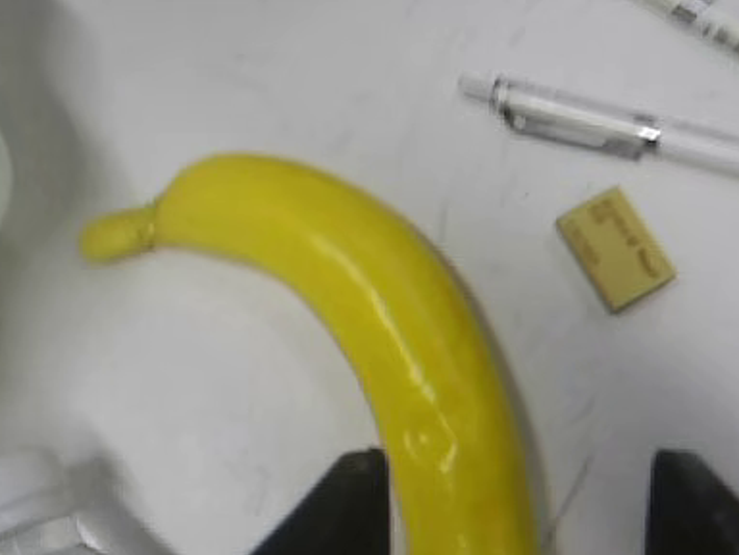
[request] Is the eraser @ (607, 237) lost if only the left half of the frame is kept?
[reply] yes
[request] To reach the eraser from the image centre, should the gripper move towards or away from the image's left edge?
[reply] away from
